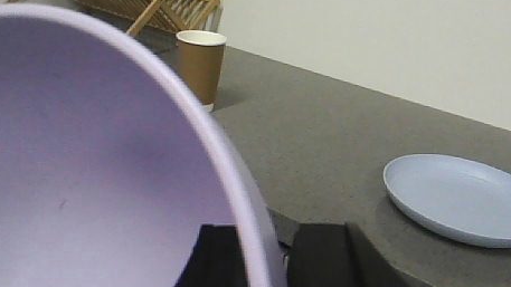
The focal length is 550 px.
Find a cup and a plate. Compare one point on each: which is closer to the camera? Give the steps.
Cup: at (200, 46), depth ≈ 93.5 cm
Plate: at (469, 201), depth ≈ 78.2 cm
Compare the depths: 78.2 < 93.5
Closer to the camera: plate
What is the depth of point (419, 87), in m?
1.212
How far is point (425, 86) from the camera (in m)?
1.205
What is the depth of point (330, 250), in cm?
11.0
